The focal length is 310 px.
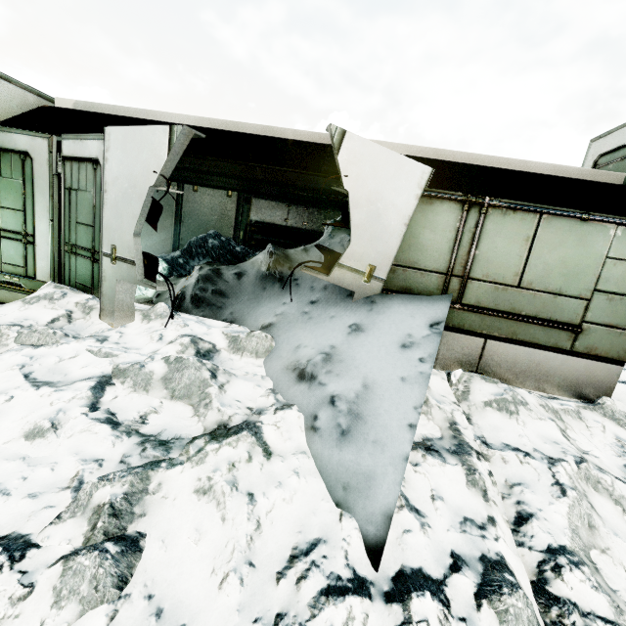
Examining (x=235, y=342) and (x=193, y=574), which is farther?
(x=235, y=342)

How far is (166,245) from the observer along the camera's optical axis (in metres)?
9.12

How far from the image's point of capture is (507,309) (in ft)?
14.3

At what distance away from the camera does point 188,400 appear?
322cm

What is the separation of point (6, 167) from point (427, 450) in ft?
25.3

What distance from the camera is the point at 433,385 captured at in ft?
13.4

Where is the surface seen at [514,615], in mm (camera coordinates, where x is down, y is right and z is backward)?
(1643, 1091, -1699)

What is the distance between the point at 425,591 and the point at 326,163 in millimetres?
4944

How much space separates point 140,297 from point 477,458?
21.5 feet

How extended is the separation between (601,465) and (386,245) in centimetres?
339

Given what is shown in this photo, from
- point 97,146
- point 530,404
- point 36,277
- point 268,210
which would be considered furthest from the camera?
point 268,210

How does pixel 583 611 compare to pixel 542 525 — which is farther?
pixel 542 525

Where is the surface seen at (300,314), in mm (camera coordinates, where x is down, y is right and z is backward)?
(22, -187, -4781)

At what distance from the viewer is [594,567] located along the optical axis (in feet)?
7.35

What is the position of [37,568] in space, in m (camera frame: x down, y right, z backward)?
(1.34, -1.44, -1.64)

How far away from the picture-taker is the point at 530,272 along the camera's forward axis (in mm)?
4211

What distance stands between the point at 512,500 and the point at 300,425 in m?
1.93

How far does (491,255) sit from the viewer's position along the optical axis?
425cm

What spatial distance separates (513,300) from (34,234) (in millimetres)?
7820

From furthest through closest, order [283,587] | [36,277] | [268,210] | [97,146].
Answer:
1. [268,210]
2. [36,277]
3. [97,146]
4. [283,587]

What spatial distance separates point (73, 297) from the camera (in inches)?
187

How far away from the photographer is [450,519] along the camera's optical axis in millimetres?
2334

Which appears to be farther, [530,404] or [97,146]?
[97,146]
